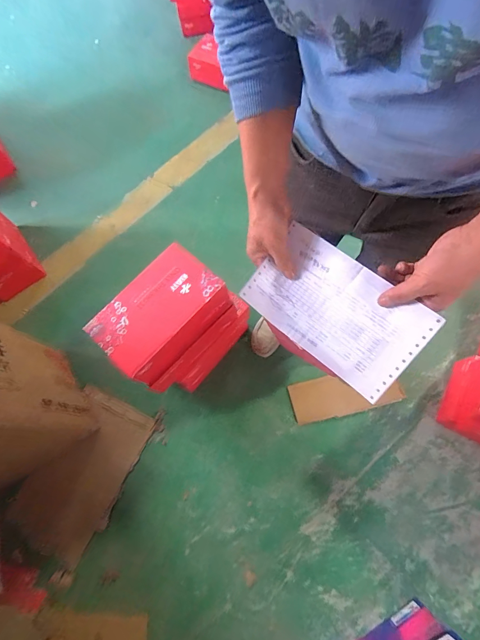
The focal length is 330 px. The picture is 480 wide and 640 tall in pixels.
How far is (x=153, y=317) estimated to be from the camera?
2.693ft

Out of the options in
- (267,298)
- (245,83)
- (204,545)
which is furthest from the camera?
(204,545)

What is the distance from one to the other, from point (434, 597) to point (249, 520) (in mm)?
582

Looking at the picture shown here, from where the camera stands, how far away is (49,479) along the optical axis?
3.846 ft

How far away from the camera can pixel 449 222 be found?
1.614 ft

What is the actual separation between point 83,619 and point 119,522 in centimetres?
26.1

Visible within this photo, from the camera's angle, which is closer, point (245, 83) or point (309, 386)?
point (245, 83)

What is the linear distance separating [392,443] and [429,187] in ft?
3.086

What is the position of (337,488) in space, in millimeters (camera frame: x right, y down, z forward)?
(323, 558, 1086)

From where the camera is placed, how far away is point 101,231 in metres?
1.429

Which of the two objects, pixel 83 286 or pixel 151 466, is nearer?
pixel 151 466

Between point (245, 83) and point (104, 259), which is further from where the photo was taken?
point (104, 259)

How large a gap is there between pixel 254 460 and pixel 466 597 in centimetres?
73.2

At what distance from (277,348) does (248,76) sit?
0.939m

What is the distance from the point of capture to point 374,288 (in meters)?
0.439

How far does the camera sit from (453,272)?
0.361 meters

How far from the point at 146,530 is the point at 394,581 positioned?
2.578 ft

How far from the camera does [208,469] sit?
112.6cm

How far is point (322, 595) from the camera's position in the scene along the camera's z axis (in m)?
0.998

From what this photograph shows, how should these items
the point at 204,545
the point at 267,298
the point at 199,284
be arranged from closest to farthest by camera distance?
the point at 267,298, the point at 199,284, the point at 204,545

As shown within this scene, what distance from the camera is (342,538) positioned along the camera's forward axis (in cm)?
103.3

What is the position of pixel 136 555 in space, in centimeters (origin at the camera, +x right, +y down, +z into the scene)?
(-33.2, 75.4, 105.6)

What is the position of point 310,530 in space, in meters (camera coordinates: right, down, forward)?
(0.223, 0.671, 1.045)
